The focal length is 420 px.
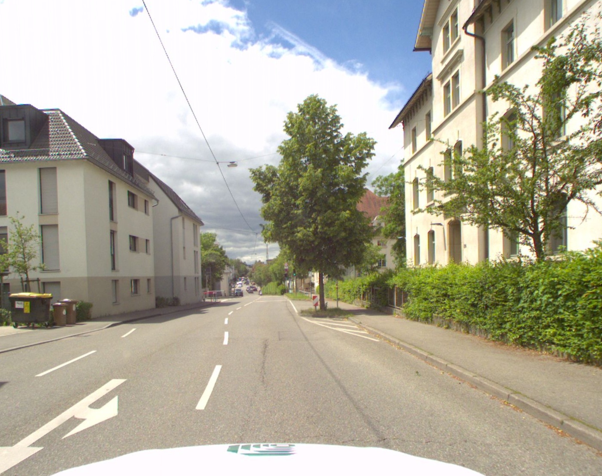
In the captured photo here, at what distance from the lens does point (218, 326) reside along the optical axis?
1538cm

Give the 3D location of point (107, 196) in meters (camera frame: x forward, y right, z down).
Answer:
(22.83, -11.00, -2.29)

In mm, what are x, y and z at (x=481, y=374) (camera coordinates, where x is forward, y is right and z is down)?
(6383, 2635, 2033)

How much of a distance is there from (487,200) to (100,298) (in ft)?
61.7

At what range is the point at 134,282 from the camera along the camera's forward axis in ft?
89.8

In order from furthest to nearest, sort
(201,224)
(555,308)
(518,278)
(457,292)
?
(201,224) > (457,292) > (518,278) > (555,308)

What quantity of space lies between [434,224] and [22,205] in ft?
75.0

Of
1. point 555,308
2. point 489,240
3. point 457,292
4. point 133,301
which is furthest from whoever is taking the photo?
point 133,301

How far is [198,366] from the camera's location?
771 cm

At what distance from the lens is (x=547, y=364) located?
6962 millimetres

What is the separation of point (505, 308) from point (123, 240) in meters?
21.8

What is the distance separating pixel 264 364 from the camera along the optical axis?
8077 mm

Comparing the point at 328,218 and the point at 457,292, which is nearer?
the point at 457,292

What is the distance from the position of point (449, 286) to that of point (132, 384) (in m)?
9.25

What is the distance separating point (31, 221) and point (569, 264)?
71.3 ft

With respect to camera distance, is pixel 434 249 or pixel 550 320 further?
pixel 434 249

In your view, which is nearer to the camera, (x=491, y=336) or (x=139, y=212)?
(x=491, y=336)

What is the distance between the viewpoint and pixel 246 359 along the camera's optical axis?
8696 mm

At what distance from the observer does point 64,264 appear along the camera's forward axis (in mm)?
19675

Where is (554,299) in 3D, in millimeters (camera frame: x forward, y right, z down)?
(7827, 4387, 1098)

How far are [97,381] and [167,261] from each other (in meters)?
31.8

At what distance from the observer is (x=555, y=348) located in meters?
7.73

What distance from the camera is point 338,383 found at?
6388mm
